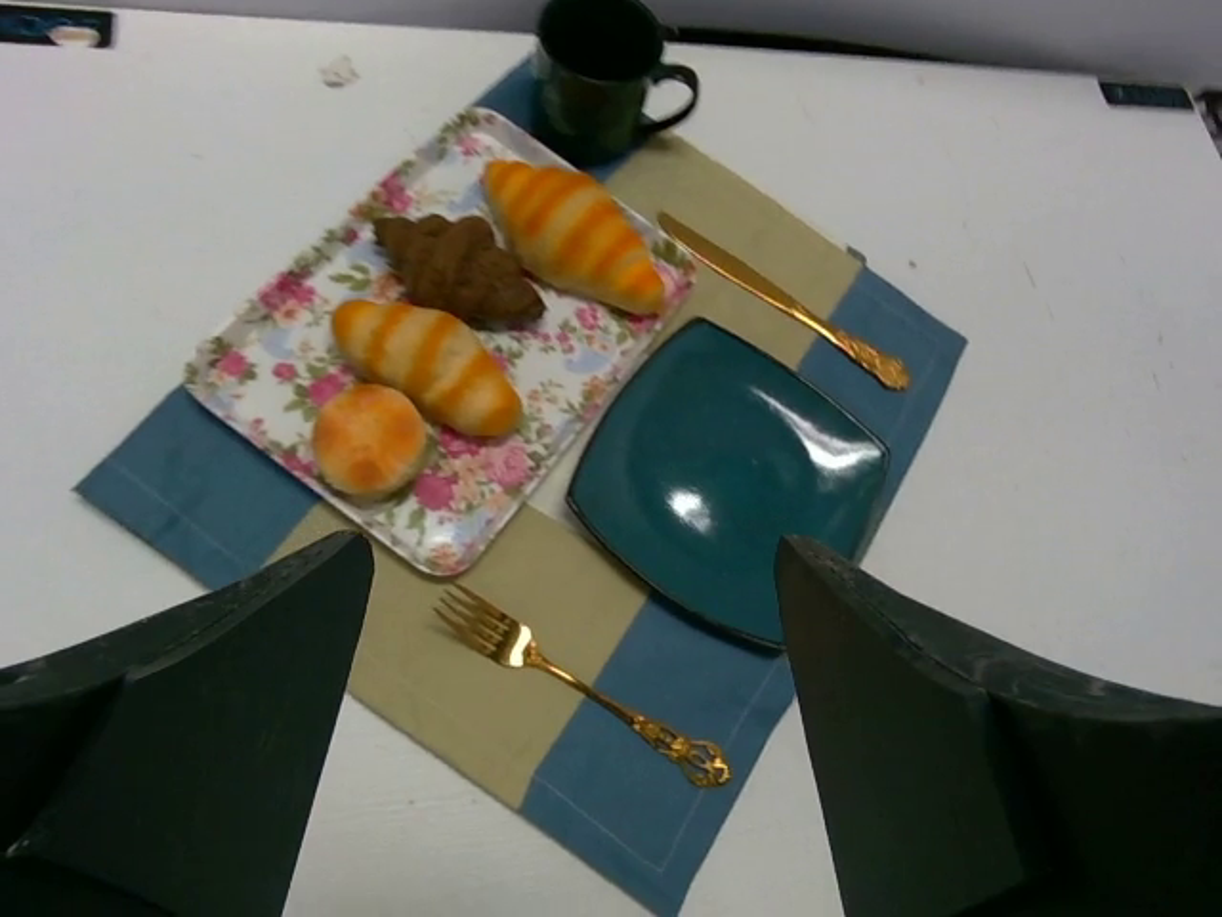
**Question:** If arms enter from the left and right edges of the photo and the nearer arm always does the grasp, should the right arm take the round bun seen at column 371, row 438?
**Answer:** no

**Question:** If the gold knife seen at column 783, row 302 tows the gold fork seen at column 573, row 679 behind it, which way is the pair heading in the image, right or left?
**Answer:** right

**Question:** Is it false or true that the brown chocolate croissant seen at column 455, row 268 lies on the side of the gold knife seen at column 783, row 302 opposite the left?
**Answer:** false

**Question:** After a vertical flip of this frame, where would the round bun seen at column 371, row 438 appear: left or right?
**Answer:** left

